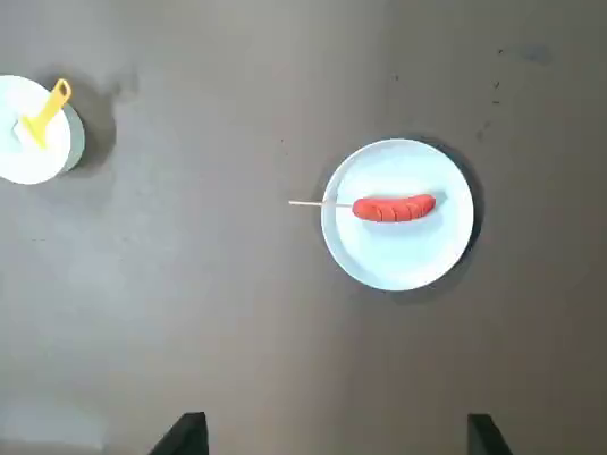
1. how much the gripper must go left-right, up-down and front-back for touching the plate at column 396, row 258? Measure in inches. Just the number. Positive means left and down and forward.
-1.9, -0.6, 16.1
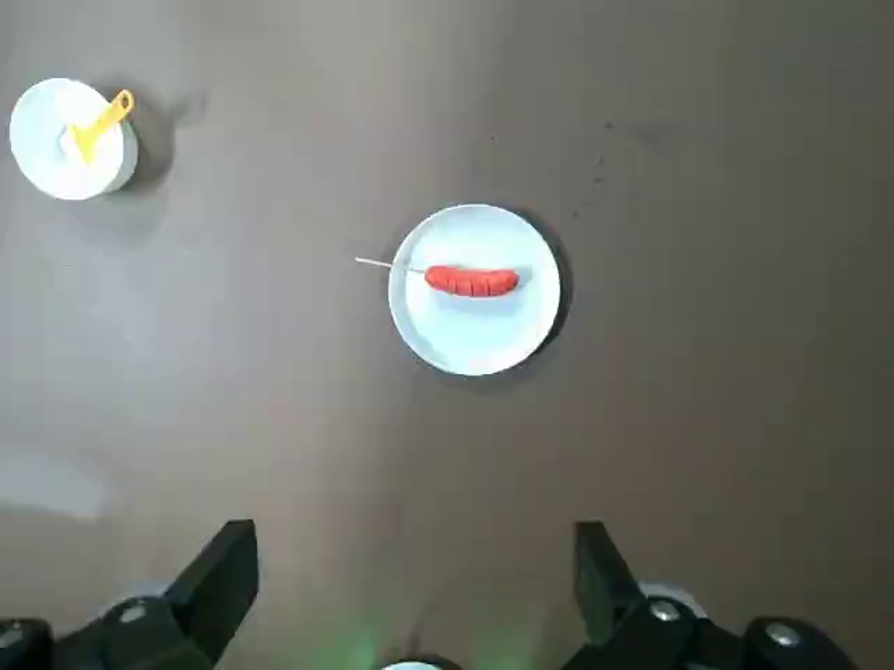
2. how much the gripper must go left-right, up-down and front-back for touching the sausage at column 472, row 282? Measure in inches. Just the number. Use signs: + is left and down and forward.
-1.3, -2.5, 16.7
